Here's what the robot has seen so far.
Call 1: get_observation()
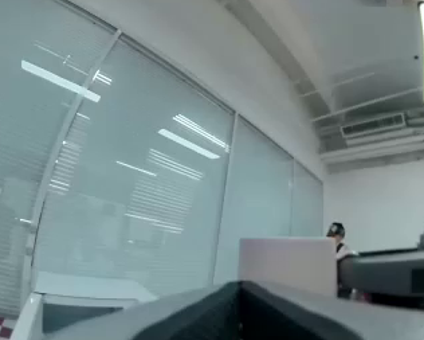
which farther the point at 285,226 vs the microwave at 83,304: The point at 285,226
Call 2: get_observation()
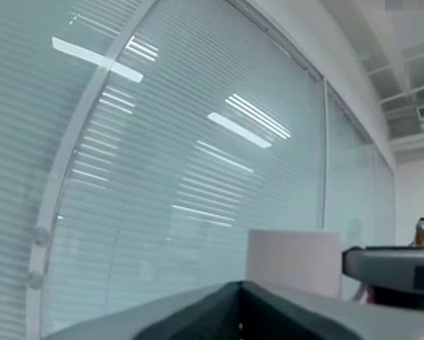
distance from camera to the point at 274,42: 1.10m
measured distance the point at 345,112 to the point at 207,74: 1.45m
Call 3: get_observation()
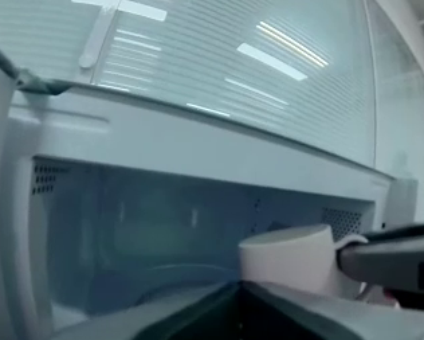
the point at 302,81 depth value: 0.65m
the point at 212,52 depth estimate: 0.52m
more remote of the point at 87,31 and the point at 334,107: The point at 334,107
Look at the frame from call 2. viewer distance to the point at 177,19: 0.73m
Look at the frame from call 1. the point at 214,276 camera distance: 1.49m
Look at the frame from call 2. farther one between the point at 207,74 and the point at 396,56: The point at 396,56
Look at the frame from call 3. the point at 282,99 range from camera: 0.61m
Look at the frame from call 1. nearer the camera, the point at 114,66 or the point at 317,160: The point at 114,66
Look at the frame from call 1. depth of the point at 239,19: 2.29m
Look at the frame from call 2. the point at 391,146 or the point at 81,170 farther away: The point at 391,146
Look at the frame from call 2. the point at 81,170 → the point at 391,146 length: 3.75m
